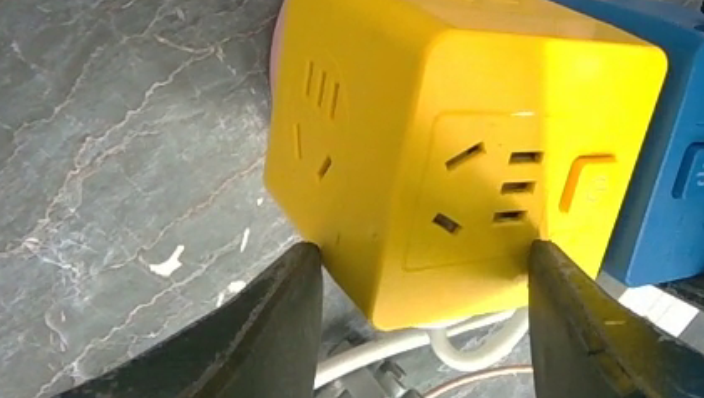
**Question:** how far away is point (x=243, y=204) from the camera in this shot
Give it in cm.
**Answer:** 21.6 cm, roughly.

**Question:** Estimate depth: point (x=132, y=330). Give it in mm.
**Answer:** Roughly 220 mm.

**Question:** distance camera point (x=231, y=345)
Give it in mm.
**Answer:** 94 mm, roughly.

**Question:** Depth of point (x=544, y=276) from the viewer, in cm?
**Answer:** About 11.9 cm.

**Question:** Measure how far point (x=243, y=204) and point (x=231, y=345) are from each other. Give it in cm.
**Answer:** Just about 12.4 cm.

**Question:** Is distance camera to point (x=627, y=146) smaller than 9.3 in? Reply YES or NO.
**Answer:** YES

